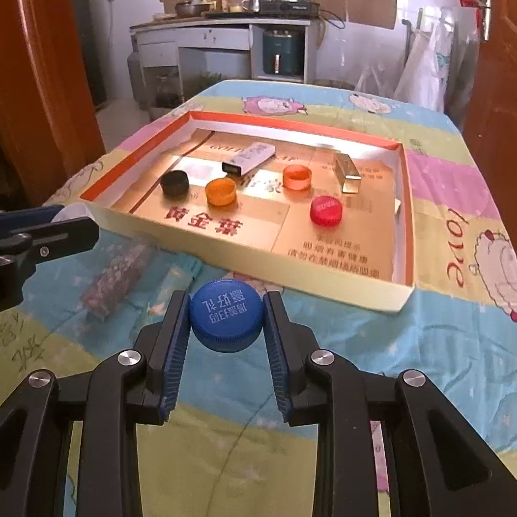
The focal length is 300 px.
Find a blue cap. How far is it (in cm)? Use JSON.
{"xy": [227, 313], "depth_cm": 11.2}
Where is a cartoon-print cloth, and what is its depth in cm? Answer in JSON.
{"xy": [224, 460], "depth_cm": 12.9}
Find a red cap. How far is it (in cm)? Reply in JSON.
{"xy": [326, 209], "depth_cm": 25.8}
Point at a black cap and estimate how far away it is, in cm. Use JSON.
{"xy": [175, 180], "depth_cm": 30.8}
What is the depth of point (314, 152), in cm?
36.2
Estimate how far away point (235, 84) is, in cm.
63.8
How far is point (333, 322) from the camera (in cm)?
19.1
